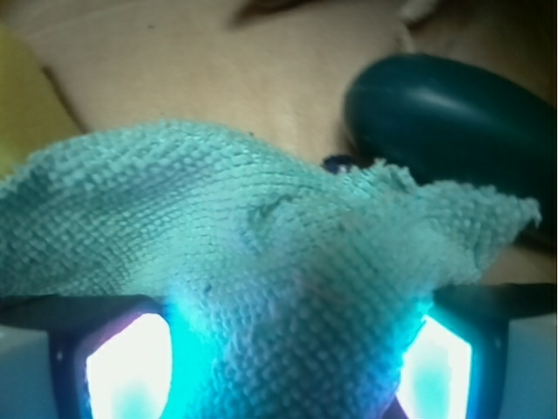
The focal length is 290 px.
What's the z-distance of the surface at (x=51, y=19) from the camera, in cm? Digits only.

7.8

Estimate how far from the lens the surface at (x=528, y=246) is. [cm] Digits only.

6.6

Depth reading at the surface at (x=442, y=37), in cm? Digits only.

7.1

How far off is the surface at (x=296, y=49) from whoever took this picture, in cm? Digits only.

7.6

